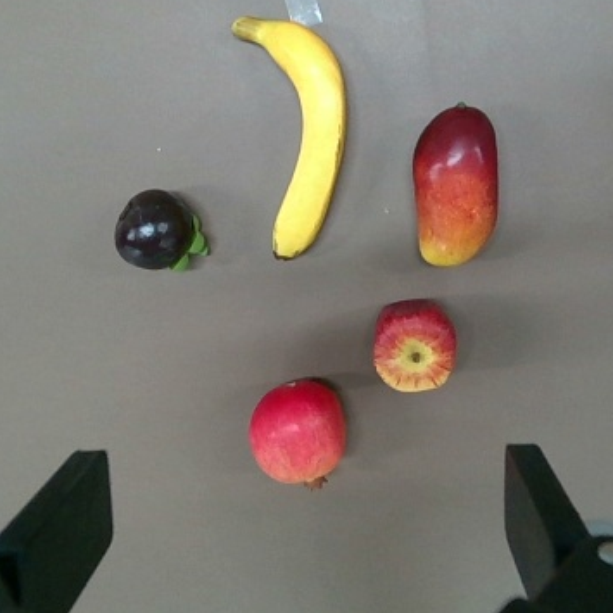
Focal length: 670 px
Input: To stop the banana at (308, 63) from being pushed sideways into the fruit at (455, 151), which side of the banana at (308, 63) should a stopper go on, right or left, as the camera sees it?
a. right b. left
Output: a
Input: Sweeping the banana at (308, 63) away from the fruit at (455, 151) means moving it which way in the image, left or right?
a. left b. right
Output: a
